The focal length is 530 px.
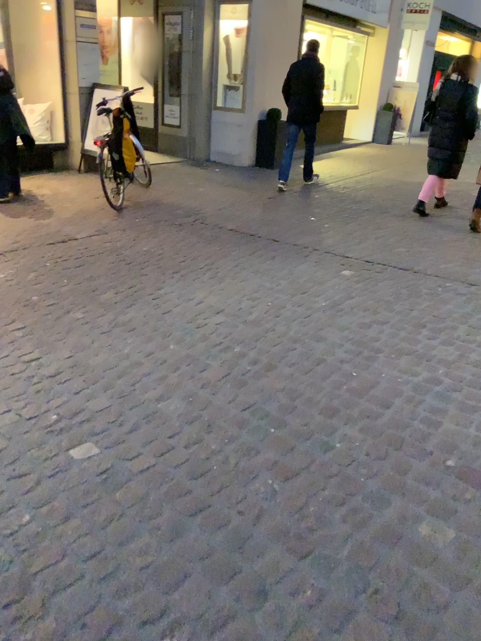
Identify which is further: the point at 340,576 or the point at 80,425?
the point at 80,425

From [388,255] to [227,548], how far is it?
3.27 metres

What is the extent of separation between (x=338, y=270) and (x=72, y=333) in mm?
2004

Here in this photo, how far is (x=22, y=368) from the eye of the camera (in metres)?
2.56

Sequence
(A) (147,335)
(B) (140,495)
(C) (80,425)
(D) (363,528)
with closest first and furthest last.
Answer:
(D) (363,528) → (B) (140,495) → (C) (80,425) → (A) (147,335)

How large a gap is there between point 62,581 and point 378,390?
4.95ft

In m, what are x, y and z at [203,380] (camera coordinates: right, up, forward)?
(-0.17, -0.31, 2.46)

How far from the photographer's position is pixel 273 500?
1.73 metres

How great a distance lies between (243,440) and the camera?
2033 millimetres

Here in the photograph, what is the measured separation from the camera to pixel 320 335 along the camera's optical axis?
2.93m

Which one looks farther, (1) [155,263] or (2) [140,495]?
(1) [155,263]

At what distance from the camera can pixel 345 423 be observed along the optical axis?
7.07 ft

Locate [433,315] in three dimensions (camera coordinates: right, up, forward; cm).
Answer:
(116, -1, 318)

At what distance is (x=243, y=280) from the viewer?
3750 mm

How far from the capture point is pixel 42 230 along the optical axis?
495 centimetres

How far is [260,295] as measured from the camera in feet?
11.4

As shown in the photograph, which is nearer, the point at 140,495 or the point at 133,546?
the point at 133,546

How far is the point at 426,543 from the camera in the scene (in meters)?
1.58

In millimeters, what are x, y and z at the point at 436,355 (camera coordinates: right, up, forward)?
(997, -214, 2691)

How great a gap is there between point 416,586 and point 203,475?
75 cm

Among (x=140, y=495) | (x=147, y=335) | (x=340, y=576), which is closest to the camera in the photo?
(x=340, y=576)

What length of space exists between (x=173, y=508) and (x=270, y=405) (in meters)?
0.70

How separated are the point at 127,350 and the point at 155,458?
93 cm
